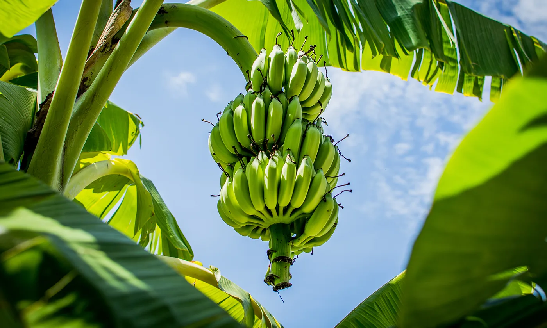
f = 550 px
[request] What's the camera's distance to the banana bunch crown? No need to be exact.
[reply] 1.3 meters
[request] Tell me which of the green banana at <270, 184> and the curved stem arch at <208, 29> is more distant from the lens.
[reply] the curved stem arch
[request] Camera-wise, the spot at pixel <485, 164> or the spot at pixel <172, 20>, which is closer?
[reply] the spot at pixel <485, 164>
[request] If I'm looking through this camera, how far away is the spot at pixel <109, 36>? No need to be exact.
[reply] 1.4 meters
